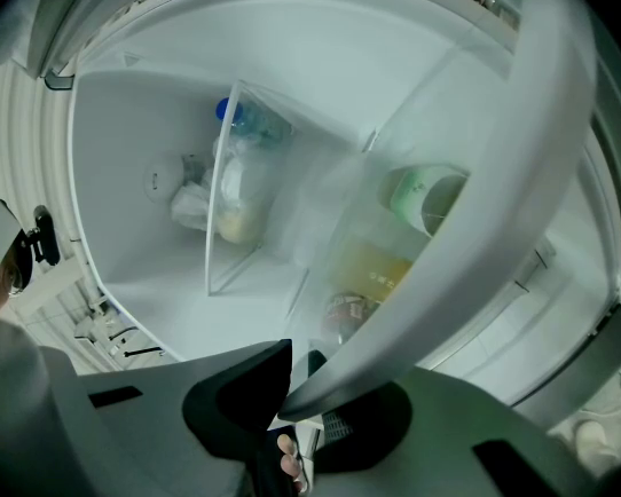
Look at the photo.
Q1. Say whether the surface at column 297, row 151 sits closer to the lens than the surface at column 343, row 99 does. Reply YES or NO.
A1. NO

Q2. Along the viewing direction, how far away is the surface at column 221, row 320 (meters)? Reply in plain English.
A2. From the lens, the surface at column 221, row 320 is about 0.325 meters away.

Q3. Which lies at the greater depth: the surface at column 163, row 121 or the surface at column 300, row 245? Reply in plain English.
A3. Checking the surface at column 163, row 121 against the surface at column 300, row 245, the farther from the camera turns out to be the surface at column 300, row 245.

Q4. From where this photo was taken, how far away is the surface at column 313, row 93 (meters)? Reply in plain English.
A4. In camera coordinates, the surface at column 313, row 93 has a depth of 0.173 meters.

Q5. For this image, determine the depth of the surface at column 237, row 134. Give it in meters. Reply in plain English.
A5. The camera depth at the surface at column 237, row 134 is 0.267 meters.

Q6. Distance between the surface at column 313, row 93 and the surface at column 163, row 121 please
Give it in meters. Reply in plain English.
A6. Straight-line distance, the surface at column 313, row 93 to the surface at column 163, row 121: 0.328 meters.

